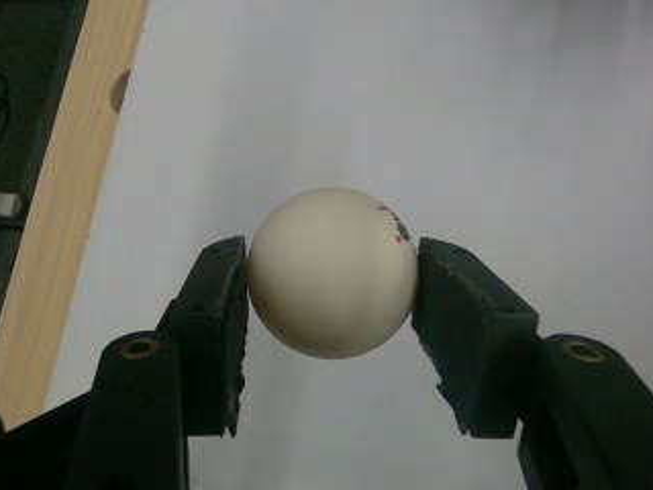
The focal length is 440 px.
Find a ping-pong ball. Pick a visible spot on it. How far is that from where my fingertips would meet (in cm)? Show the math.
Where the fingertips would meet: at (331, 274), depth ≈ 11.4 cm
Ping-pong ball: at (331, 268), depth ≈ 8.0 cm
Ahead = object depth − fingertip depth = 8.0 − 11.4 = -3.4 cm
Right of the fingertips ≈ -0.3 cm
Down from the fingertips ≈ -0.3 cm
Distance = √(ahead² + right² + down²) = √((-3.4)² + (-0.3)² + (-0.3)²) = 3.4 cm
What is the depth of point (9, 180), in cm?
140.3
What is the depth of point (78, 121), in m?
0.45
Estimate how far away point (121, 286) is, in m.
0.38
